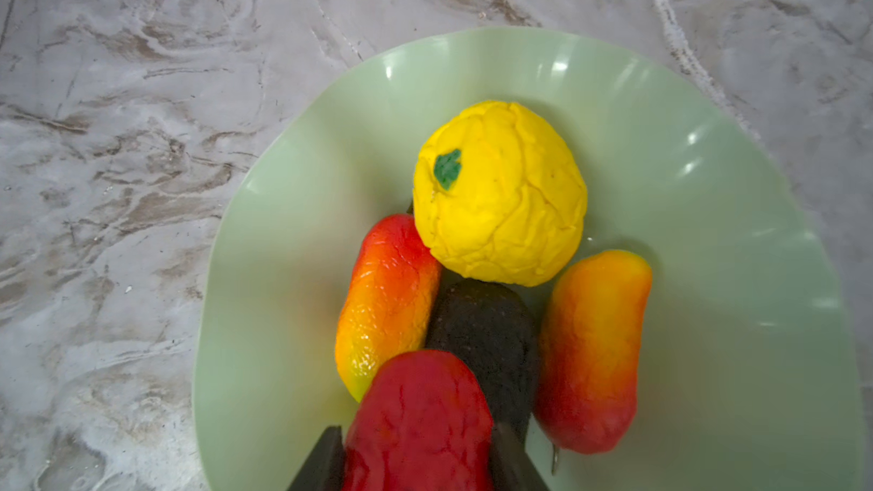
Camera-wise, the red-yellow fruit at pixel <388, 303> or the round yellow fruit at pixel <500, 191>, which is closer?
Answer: The round yellow fruit
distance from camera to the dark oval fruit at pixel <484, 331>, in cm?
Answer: 13.9cm
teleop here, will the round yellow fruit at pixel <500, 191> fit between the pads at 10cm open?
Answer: Yes
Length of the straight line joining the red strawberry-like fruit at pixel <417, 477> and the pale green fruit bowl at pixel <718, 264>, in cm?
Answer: 14.3cm
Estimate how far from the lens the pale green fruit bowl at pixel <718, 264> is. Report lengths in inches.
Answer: 5.6in
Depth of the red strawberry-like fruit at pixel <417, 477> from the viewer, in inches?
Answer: 2.7in
